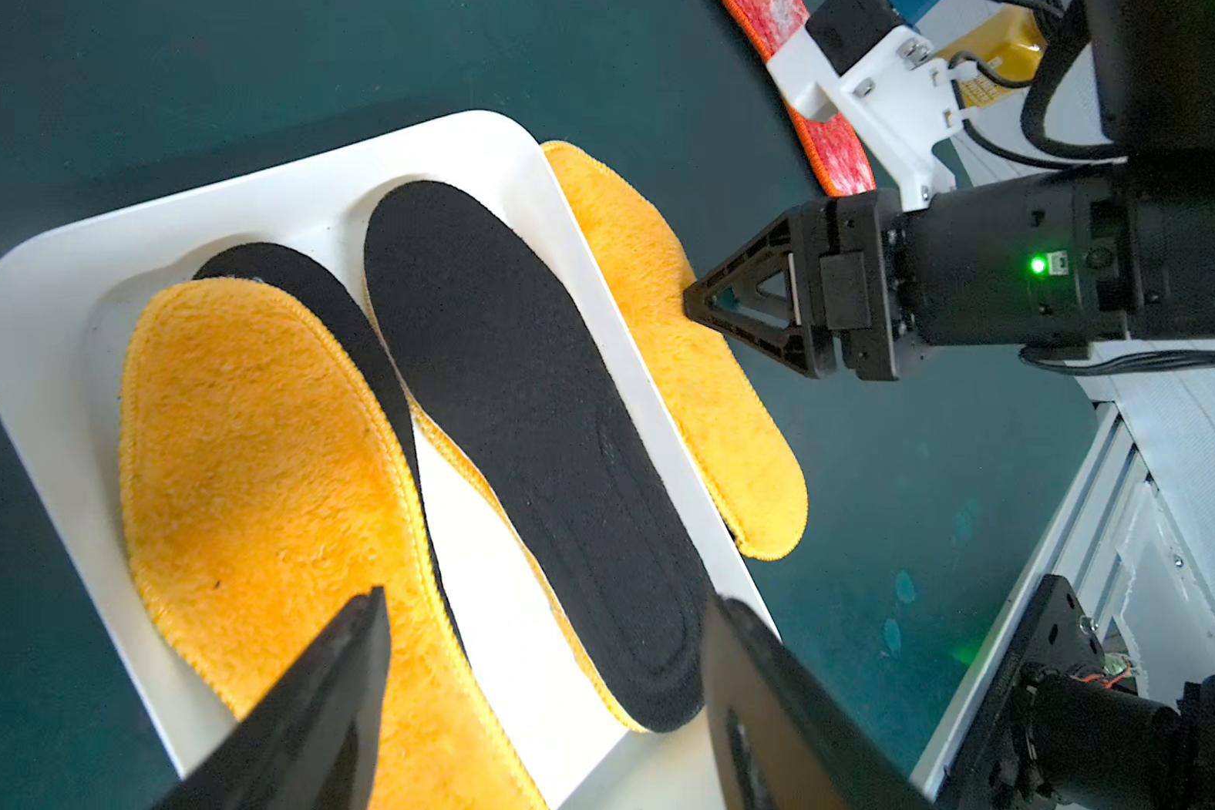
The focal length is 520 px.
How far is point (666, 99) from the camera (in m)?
0.304
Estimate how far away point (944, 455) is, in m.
0.354
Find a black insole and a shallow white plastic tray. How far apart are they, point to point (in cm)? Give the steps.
Black insole: at (482, 327), depth ≈ 20.7 cm
Shallow white plastic tray: at (61, 299), depth ≈ 15.5 cm
Difference across the image ≈ 12.0 cm
Depth difference = 20.7 - 15.5 = 5.2 cm
Total distance = √(difference across the image² + depth difference²) = √(12.0² + 5.2²) = 13.1 cm
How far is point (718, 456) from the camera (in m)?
0.264
